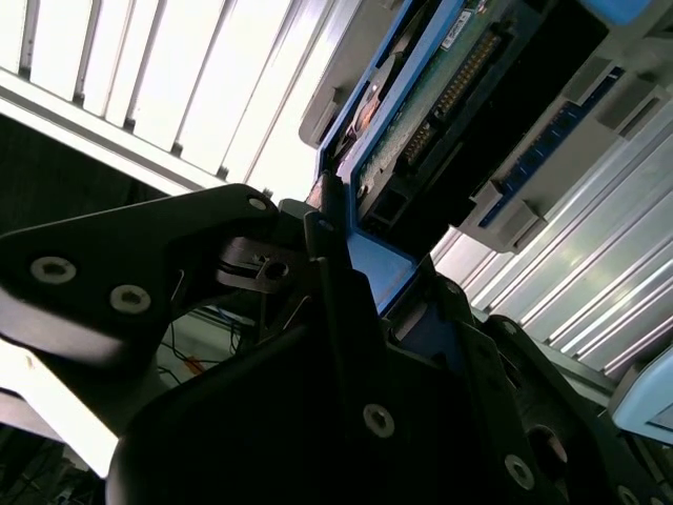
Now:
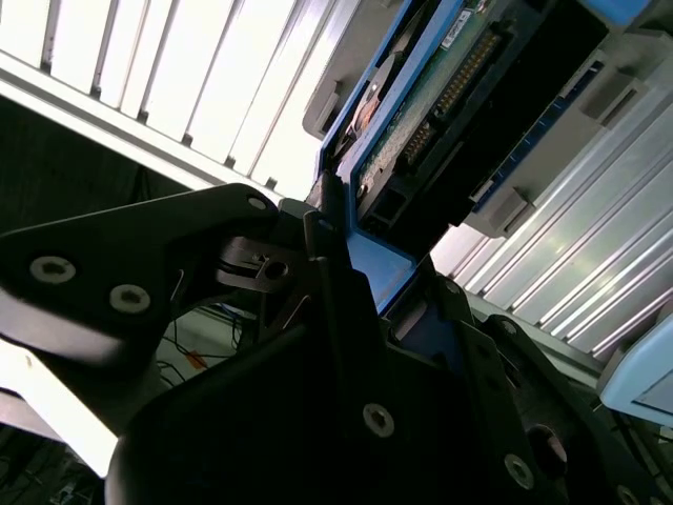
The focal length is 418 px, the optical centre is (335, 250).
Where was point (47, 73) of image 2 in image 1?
[26, 78]
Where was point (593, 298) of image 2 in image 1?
[607, 313]
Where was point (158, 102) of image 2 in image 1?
[145, 110]
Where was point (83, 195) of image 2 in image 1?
[79, 198]
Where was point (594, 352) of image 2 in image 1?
[606, 370]
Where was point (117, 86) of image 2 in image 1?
[101, 93]
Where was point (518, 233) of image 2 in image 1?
[529, 247]
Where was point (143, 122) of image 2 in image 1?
[130, 131]
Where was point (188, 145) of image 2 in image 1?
[178, 155]
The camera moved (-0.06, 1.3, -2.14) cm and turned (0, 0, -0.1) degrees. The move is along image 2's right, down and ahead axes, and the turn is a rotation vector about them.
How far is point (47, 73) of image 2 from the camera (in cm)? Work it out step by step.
Same point in image 1: (26, 78)
Lens distortion: small
Corrected for the turn = (26, 78) rotated by (0, 0, 0.1) degrees = (26, 77)
Disparity in x = 26 - 47 = -21 px
Pixels from centre = 26 - 335 = -309 px
Depth = (focal length × move right - pixels from centre × move ahead) / disparity = (418 × (-0.06) - (-309) × (-2.14)) / (-21) = (-25.08 - 661.26) / (-21) = -686.34 / (-21) = 32.7 cm
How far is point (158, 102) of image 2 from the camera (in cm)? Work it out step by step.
Same point in image 1: (145, 110)
Lens distortion: small
Corrected for the turn = (145, 110) rotated by (0, 0, 0.1) degrees = (145, 110)
Disparity in x = 145 - 158 = -13 px
Pixels from centre = 145 - 335 = -190 px
Depth = (focal length × move right - pixels from centre × move ahead) / disparity = (418 × (-0.06) - (-190) × (-2.14)) / (-13) = (-25.08 - 406.6) / (-13) = -431.68 / (-13) = 33.2 cm
